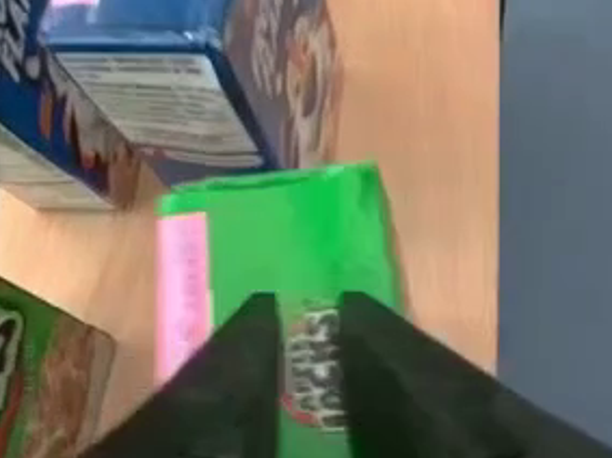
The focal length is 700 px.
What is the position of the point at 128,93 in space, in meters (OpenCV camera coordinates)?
(-0.041, -0.031, 0.158)

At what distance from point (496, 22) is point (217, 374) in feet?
0.73

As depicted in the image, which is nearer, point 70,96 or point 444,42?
point 70,96

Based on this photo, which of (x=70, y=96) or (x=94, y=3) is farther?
(x=70, y=96)

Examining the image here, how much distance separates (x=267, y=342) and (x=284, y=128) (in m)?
0.11

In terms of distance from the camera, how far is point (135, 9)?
0.464 feet

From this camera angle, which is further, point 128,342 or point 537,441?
point 128,342

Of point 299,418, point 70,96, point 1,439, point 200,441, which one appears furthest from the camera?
point 70,96

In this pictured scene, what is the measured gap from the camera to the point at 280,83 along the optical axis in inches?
7.25

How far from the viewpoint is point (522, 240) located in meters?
0.28

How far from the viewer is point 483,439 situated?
65 millimetres

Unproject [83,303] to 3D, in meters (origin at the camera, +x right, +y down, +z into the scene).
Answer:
(-0.082, 0.027, 0.252)

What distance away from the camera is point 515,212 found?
281 mm

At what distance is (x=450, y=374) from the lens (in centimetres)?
7.8

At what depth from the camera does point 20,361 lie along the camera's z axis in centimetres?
18.7

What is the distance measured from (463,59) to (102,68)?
0.501 ft

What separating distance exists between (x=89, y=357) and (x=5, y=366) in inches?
1.83

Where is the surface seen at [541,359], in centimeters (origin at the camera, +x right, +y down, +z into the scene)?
(8.4, 4.7, 26.1)

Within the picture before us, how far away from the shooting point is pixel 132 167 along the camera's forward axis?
0.26 metres

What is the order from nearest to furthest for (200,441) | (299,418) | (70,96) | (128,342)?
(200,441) → (299,418) → (70,96) → (128,342)

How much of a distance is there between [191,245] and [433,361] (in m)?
0.05

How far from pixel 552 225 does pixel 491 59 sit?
69mm

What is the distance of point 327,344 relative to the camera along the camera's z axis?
108mm
